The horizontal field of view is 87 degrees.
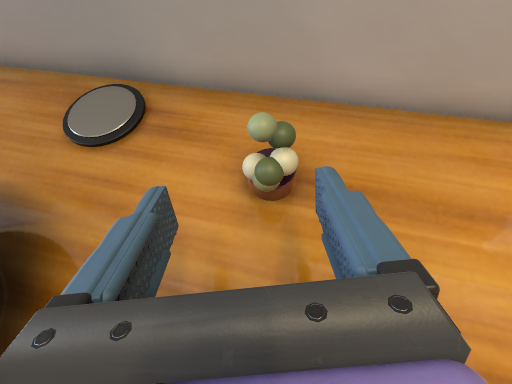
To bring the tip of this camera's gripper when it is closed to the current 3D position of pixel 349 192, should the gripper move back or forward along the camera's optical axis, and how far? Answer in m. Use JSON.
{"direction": "back", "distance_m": 0.037}

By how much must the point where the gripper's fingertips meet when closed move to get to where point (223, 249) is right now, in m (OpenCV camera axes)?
(-0.020, 0.044, 0.072)

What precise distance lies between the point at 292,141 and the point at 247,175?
4.5 cm

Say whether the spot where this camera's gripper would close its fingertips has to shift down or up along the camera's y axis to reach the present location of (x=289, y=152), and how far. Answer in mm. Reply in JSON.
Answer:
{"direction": "up", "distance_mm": 34}

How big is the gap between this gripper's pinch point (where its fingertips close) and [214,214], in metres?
0.09

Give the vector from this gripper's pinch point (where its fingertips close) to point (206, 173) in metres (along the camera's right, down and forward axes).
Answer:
(-0.041, -0.022, 0.110)

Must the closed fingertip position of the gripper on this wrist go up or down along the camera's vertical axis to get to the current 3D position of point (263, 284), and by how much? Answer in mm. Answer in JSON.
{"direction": "down", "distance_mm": 68}

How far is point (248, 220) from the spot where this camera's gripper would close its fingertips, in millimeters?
85

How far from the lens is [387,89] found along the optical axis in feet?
0.87

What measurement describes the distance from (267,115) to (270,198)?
7.3 cm

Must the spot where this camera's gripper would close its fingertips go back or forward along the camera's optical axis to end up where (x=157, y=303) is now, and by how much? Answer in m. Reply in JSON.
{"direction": "back", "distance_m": 0.088}

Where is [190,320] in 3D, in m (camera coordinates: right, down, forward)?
(-0.015, 0.029, 0.060)

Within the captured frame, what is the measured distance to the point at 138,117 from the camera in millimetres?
299

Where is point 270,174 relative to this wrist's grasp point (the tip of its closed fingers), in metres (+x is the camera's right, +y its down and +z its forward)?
(0.018, -0.017, 0.047)

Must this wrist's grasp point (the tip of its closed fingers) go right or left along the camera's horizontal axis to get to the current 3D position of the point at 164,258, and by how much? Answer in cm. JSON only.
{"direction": "left", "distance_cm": 3.7}

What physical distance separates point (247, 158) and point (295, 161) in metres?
0.04

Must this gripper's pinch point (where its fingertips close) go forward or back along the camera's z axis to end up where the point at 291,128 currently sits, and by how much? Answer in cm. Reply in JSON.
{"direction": "forward", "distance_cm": 5.4}

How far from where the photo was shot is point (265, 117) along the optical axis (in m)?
0.20

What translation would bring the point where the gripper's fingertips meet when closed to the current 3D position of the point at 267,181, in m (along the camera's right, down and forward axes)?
(0.016, -0.011, 0.050)

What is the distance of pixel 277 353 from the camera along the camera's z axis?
5.1 cm
